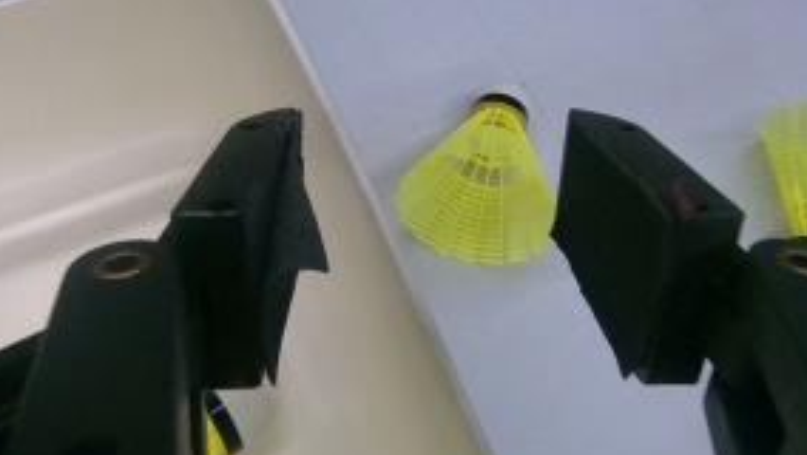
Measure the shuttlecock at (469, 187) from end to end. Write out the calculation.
Real size ≈ 6.0 cm
Endpoints: (398, 210), (537, 166)
Apparent size = √((537 - 398)² + (210 - 166)²) = 146 px
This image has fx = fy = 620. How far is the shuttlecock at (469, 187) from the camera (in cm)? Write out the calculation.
Distance from the camera = focal length · real size / apparent size = 620 · 6.0 / 146 = 25.5 cm
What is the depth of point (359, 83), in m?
0.301
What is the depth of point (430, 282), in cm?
26.5
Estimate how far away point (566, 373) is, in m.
0.255
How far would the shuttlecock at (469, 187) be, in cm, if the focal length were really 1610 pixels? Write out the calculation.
Distance from the camera = focal length · real size / apparent size = 1610 · 6.0 / 146 = 66.2 cm
